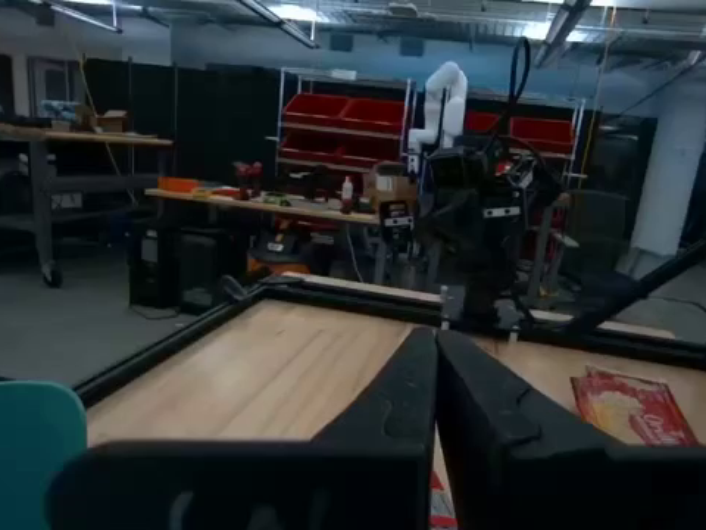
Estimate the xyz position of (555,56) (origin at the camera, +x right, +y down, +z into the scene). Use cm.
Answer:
(194.0, -199.7, 439.9)

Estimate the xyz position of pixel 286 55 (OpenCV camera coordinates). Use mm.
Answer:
(-659, -2103, 4863)

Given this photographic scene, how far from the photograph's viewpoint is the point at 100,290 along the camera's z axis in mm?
3367

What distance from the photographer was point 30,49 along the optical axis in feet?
15.18

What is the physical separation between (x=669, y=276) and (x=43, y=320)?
309.1 cm

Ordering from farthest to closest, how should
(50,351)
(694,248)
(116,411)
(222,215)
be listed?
1. (222,215)
2. (50,351)
3. (694,248)
4. (116,411)

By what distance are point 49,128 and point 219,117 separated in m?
1.19

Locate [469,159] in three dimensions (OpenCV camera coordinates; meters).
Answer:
(0.148, -0.132, 0.590)

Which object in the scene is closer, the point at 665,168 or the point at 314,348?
the point at 314,348

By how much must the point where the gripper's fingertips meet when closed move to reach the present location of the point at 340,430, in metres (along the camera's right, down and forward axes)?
(-0.022, 0.001, -0.047)

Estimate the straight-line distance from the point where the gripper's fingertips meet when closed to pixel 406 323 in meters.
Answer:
0.68

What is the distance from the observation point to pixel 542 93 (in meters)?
4.46

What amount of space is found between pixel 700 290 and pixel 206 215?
3.71 metres

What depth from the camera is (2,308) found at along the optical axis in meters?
2.93

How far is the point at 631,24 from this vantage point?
12.623 ft

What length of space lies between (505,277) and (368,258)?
2371 millimetres

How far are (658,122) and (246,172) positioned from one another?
382.4 centimetres

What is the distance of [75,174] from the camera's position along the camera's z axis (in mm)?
3678

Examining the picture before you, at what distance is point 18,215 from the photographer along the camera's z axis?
3.44 meters

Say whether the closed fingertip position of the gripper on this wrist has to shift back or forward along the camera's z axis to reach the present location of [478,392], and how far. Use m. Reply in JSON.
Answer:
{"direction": "back", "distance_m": 0.037}

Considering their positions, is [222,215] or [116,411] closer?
[116,411]

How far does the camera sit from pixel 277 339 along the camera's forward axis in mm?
674

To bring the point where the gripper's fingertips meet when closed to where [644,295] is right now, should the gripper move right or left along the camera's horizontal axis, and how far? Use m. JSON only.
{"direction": "right", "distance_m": 0.433}

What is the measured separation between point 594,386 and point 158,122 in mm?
4259

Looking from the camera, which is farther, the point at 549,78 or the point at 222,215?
the point at 549,78

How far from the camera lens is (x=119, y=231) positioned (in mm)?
4010

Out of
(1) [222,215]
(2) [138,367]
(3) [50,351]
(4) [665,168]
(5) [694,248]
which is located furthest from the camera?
(4) [665,168]
